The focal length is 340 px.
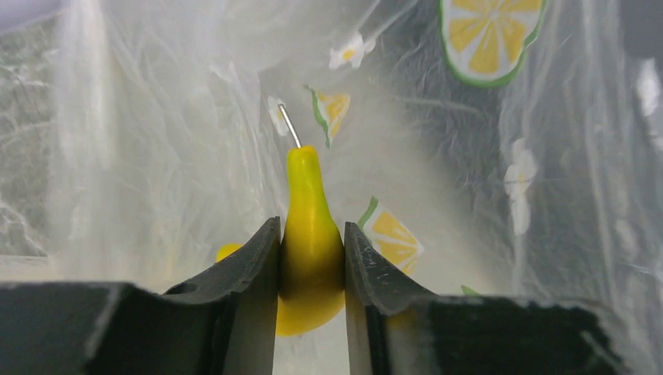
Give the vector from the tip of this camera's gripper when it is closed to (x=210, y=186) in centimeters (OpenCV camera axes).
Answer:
(-13.9, -2.1, 25.7)

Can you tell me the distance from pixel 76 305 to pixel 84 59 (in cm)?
56.6

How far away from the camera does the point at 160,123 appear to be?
431 mm

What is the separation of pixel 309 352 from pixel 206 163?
0.815ft

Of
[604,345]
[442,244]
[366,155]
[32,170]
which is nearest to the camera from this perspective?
[604,345]

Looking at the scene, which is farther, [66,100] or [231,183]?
[66,100]

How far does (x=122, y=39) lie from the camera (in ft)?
1.527

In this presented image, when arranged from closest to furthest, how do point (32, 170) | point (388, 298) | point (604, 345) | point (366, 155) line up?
point (604, 345), point (388, 298), point (366, 155), point (32, 170)

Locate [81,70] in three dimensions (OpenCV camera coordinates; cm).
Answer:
(-34.1, -16.3, 45.7)

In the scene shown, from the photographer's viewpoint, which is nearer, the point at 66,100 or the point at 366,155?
the point at 366,155

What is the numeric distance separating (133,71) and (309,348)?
41.9 centimetres

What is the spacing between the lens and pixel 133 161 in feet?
1.378

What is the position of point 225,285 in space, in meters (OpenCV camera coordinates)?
(-0.025, 0.023, 0.079)

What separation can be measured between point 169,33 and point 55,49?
0.539 ft

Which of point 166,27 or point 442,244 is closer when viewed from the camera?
point 442,244

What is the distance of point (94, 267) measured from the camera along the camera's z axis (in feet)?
1.283

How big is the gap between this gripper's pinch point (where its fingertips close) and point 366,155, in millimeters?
250

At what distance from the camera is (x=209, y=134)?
0.423 meters

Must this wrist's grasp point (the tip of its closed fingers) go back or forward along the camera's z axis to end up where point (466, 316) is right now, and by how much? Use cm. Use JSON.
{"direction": "back", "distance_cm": 11.7}

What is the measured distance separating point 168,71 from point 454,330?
0.506 m

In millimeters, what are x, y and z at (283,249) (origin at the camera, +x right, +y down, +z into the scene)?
(-17, 21, 119)

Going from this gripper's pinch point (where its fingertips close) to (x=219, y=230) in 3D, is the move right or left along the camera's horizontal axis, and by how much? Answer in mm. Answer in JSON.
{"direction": "left", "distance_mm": 124}

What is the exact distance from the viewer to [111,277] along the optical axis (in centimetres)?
38.7

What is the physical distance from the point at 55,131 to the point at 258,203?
29.2 cm

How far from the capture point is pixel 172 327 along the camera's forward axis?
4.5cm

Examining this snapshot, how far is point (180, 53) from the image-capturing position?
1.492 ft

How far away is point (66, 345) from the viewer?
0.100 feet
